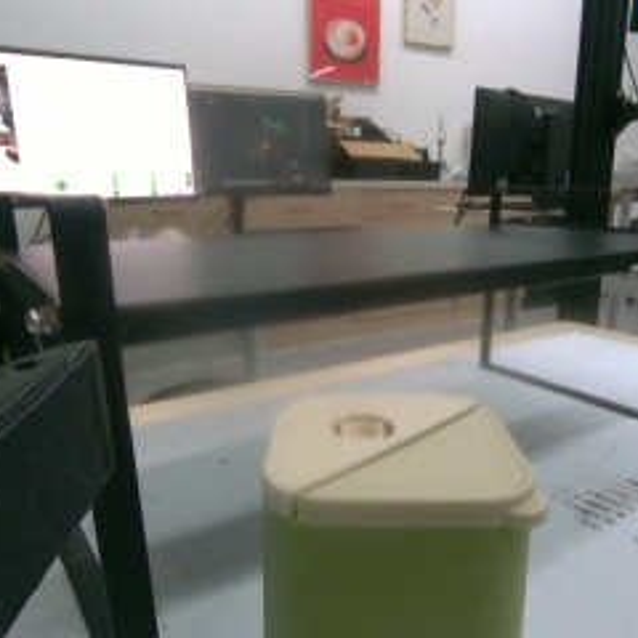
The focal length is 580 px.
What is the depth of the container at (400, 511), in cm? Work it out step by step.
Physical span ≈ 5.8 cm
Edges: (264, 515), (543, 515)
Span in pixels = 543 - 264 = 279 px
Depth = focal length × physical span / span in pixels = 580 × 5.8 / 279 = 12.1 cm
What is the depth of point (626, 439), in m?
0.430
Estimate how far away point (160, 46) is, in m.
2.796
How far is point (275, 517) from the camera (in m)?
0.122
